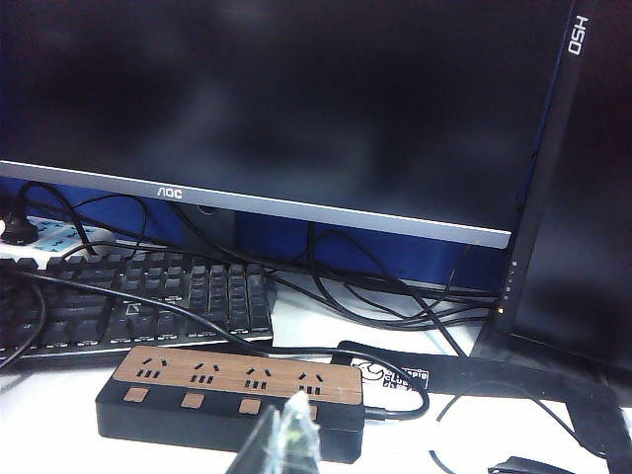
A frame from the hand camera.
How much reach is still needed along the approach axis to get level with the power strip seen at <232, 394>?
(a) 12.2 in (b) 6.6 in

b

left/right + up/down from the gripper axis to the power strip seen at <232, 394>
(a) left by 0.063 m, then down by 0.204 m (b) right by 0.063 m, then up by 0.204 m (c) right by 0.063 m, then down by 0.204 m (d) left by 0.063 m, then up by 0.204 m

a

